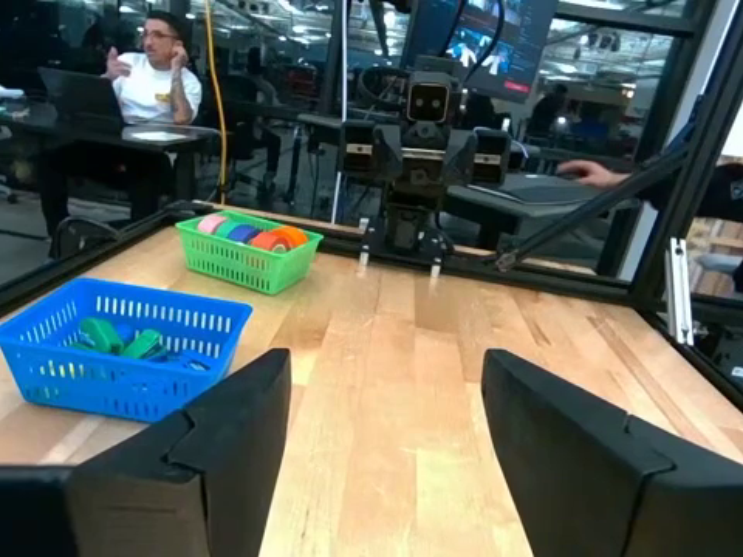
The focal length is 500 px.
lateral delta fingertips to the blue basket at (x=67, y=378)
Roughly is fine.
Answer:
Left 19 cm.
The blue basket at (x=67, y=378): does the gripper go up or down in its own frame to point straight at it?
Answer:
Down.
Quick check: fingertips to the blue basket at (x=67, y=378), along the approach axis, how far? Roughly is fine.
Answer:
20 cm.
